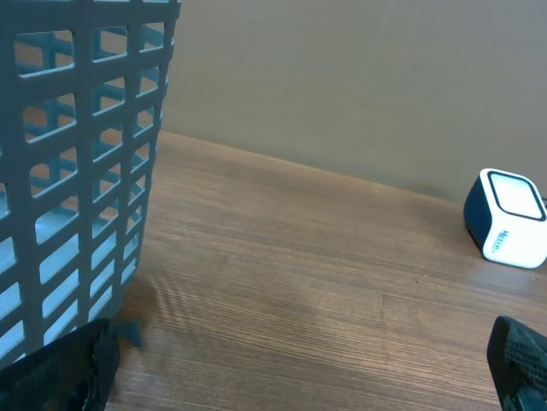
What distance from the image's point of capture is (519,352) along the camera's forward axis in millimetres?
77

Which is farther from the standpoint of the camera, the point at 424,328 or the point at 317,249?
the point at 317,249

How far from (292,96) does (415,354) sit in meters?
0.43

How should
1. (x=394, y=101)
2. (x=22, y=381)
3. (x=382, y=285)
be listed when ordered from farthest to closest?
(x=394, y=101) → (x=382, y=285) → (x=22, y=381)

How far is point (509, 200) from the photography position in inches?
18.72

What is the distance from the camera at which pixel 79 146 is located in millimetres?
161

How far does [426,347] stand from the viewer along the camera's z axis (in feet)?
1.07

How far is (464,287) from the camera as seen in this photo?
414 millimetres

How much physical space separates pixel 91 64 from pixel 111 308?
7.26 inches

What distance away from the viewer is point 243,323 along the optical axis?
1.046 feet

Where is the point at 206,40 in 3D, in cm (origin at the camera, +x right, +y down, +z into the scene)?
(-10.1, -25.4, 57.8)

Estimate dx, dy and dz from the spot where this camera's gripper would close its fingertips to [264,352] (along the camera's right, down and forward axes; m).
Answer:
(-0.014, 0.084, 0.203)

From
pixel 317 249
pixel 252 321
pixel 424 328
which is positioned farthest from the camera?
pixel 317 249

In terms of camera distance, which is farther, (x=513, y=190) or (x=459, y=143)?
(x=459, y=143)

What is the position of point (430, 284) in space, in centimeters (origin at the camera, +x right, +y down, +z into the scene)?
(18.0, 9.1, 40.8)

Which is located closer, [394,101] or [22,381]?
[22,381]

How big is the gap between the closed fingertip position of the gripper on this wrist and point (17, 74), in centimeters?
11.4

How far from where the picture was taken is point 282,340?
0.31 metres

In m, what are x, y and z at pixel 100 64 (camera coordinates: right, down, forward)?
(-0.070, -0.058, 0.157)

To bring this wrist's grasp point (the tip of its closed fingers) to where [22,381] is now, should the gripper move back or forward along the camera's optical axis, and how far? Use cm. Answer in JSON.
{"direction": "back", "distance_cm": 2.7}

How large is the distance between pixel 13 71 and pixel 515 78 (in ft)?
2.03

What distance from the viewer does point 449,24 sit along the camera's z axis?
1.661 feet

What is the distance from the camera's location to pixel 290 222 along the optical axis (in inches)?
18.58

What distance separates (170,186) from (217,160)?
0.11 metres

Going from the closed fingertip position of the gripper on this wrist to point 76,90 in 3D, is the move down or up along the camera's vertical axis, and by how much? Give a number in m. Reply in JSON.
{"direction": "up", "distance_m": 0.078}

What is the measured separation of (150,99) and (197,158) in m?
0.38

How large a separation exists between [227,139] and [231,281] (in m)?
0.35
